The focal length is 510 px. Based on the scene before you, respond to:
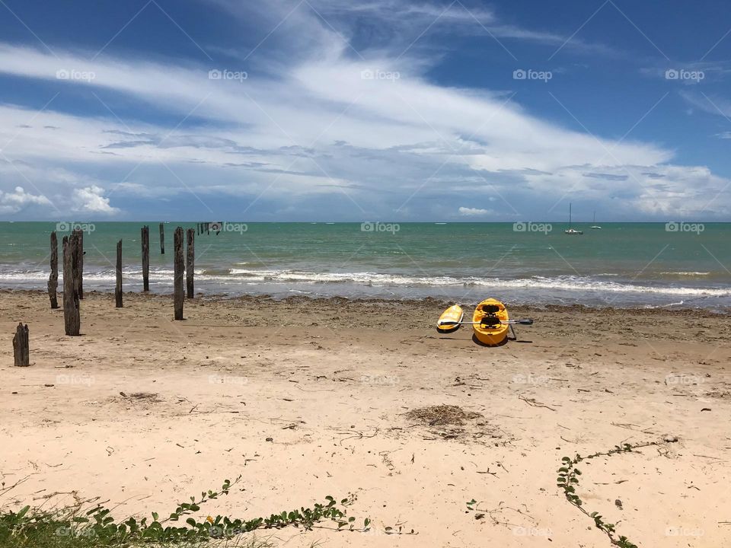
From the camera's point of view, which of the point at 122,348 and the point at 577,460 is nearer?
the point at 577,460

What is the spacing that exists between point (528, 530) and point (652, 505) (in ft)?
4.99

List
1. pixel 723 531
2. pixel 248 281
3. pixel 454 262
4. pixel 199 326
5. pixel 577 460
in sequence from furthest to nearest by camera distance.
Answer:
pixel 454 262
pixel 248 281
pixel 199 326
pixel 577 460
pixel 723 531

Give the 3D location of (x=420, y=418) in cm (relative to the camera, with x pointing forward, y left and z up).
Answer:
(775, -84, -220)

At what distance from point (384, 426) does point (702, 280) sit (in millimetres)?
27289

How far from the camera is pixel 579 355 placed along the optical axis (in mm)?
12422

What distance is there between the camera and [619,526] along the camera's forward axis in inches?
201

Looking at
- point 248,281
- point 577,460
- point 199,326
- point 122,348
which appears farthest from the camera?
point 248,281

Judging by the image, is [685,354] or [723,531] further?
[685,354]

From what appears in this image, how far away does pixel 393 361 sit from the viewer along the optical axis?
11.5m

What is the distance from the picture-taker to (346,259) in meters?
41.3

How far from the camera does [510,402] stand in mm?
8602

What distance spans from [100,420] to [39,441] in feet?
2.93

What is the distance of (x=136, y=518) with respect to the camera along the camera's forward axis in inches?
193

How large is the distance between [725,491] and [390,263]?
31367 mm

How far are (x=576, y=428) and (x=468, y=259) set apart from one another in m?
34.3

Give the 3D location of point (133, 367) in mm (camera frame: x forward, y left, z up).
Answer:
(10312, 4706, -1909)

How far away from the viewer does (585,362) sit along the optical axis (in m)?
11.6

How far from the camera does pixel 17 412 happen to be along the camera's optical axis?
24.1 ft

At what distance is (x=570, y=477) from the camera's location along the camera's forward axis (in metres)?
5.95

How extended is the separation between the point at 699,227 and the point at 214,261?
32537mm

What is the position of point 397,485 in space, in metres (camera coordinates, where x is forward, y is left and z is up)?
(5.73, -0.36, -2.39)

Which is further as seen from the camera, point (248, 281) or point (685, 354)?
point (248, 281)
